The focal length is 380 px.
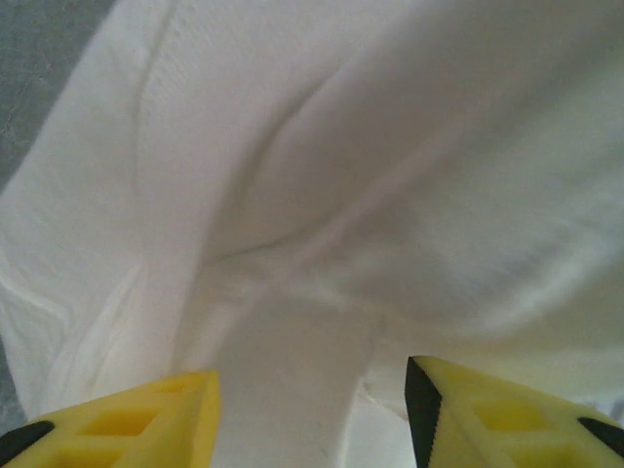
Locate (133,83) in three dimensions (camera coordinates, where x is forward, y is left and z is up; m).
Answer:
(0.295, 0.135, 0.117)

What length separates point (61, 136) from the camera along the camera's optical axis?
27.2 centimetres

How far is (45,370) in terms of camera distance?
22.8 cm

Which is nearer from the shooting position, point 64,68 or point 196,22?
point 64,68

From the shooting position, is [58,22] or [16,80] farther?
[58,22]

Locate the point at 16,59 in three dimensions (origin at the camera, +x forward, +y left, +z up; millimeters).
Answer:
(283, 217, 130)

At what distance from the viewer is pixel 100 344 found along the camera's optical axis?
237 mm

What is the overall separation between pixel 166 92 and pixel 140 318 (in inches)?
6.76

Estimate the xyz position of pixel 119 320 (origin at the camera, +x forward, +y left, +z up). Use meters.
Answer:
(0.243, 0.120, -0.055)

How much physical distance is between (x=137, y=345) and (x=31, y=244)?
0.097 meters

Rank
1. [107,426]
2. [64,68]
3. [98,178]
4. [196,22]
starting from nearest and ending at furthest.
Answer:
[107,426] → [98,178] → [64,68] → [196,22]

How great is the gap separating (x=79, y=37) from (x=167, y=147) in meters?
0.121

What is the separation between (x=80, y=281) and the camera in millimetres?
246

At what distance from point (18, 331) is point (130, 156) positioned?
134 millimetres

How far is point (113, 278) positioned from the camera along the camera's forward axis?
0.821ft

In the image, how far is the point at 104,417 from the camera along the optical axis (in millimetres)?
66

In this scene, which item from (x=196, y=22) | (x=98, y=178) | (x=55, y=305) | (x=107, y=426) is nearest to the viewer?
(x=107, y=426)

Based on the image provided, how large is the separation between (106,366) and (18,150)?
16.2cm

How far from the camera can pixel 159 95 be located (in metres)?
0.295

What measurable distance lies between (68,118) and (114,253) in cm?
11.0

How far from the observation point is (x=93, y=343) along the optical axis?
0.776 feet

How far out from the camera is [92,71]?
0.956 feet

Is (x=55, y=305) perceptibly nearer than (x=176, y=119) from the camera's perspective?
Yes
